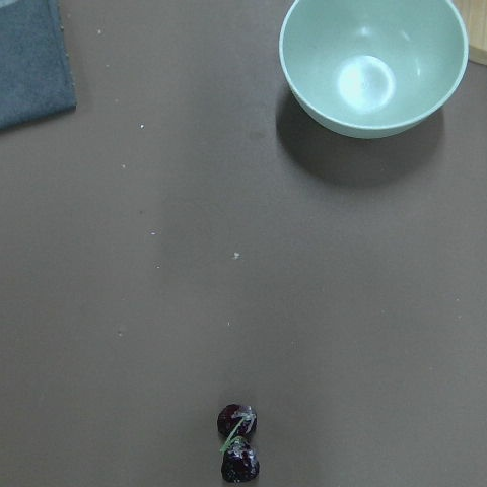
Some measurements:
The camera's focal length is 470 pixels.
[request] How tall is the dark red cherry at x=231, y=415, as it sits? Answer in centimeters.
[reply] 1.8 cm
